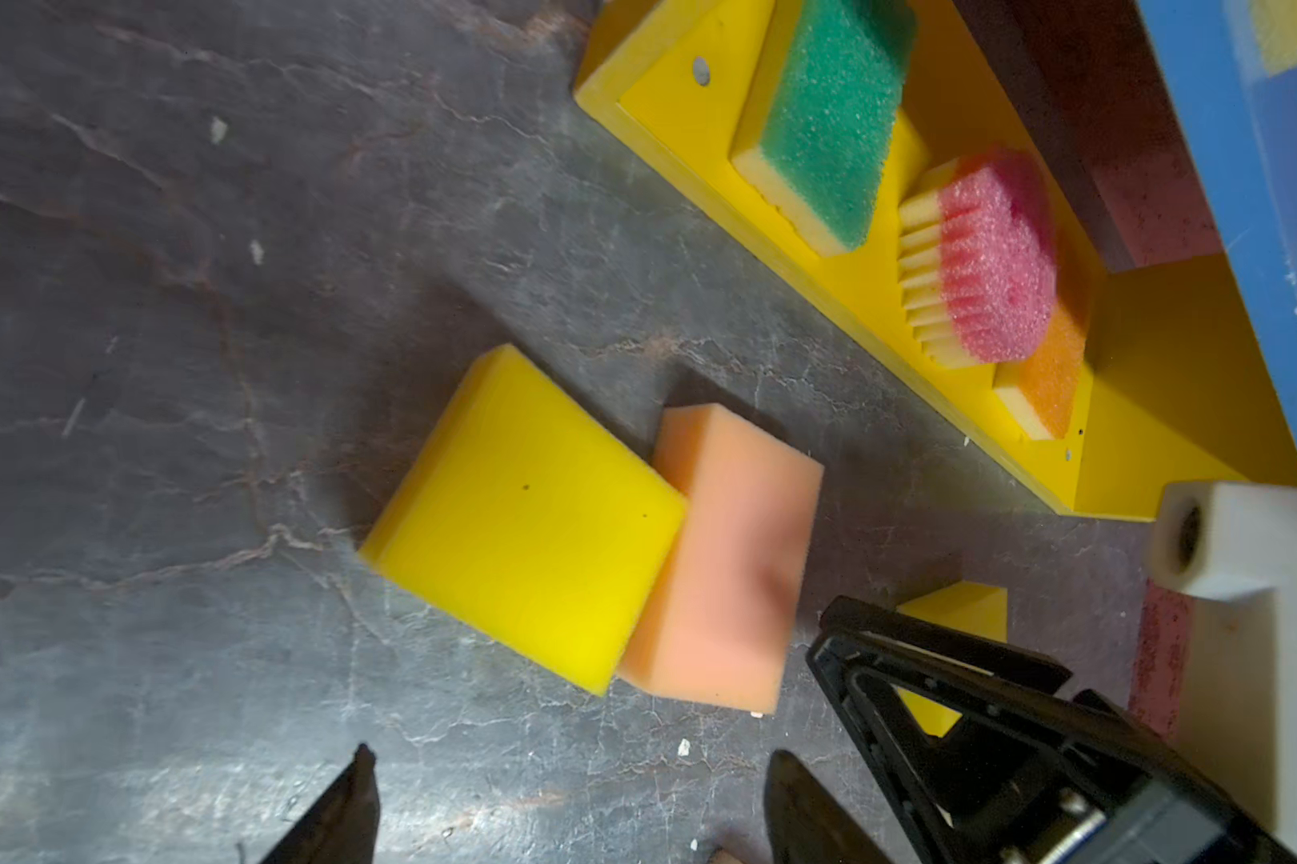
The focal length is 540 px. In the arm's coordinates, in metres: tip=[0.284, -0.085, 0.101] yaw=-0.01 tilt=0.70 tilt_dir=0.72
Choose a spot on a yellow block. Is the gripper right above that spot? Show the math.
Yellow block: at (526, 528)
Going straight down, the gripper lands at: (412, 642)
Offset right in the picture: about 0.026 m
Offset up in the picture: about 0.035 m
Picture right, in the arm's axes = (cos(yaw), sin(yaw)) = (cos(-0.01), sin(-0.01)) = (1.000, -0.010)
Picture up, in the arm's axes = (-sin(yaw), cos(yaw)) = (0.010, 1.000)
Move = offset right * picture right + offset up * picture up = 0.026 * (1.000, -0.010) + 0.035 * (0.010, 1.000) = (0.026, 0.035) m
Goal = tip + move = (0.284, -0.085) + (0.026, 0.035) = (0.310, -0.050) m
Distance to move = sqrt(0.026^2 + 0.035^2) = 0.044 m
Lined up (within 0.02 m)? 0.044 >= 0.02, so no
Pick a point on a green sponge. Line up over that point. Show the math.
Green sponge: at (820, 111)
Going straight down, the gripper lands at: (412, 642)
Offset right in the picture: about 0.157 m
Offset up in the picture: about 0.188 m
Picture right, in the arm's axes = (cos(yaw), sin(yaw)) = (cos(-0.01), sin(-0.01)) = (1.000, -0.010)
Picture up, in the arm's axes = (-sin(yaw), cos(yaw)) = (0.010, 1.000)
Move = offset right * picture right + offset up * picture up = 0.157 * (1.000, -0.010) + 0.188 * (0.010, 1.000) = (0.159, 0.186) m
Goal = tip + move = (0.284, -0.085) + (0.159, 0.186) = (0.443, 0.101) m
Distance to move = sqrt(0.159^2 + 0.186^2) = 0.245 m
Lined up before moving (within 0.02 m)? 0.245 >= 0.02, so no
